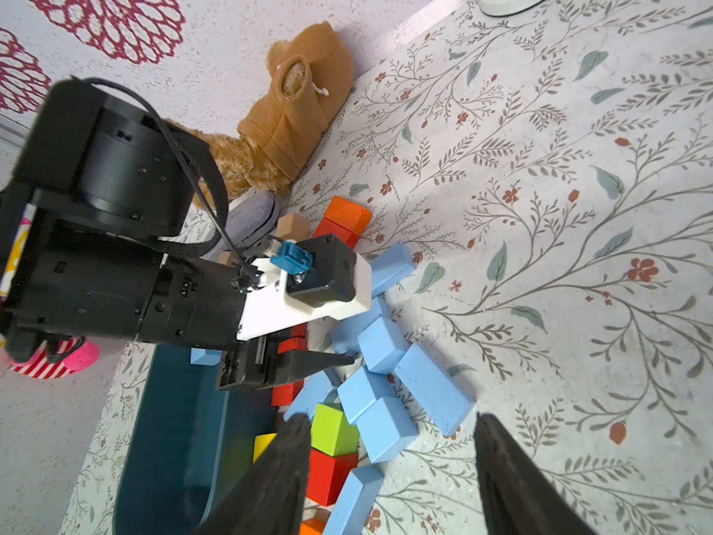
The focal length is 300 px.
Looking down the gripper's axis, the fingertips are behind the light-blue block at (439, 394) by 9.4 cm.
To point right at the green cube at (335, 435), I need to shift 4.7 cm to the left and 13.2 cm down.
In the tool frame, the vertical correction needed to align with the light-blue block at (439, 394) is 9.1 cm down.
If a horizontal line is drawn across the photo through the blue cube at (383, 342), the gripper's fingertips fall below it.
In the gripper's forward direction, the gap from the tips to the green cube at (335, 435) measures 9.1 cm.
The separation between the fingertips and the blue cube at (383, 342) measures 14.9 cm.
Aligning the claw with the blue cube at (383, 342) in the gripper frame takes 1.0 cm to the left and 7.6 cm down.
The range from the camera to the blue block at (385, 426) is 21.7 cm.
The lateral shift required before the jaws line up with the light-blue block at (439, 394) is 3.2 cm to the right.
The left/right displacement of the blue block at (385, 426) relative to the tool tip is 0.7 cm to the left.
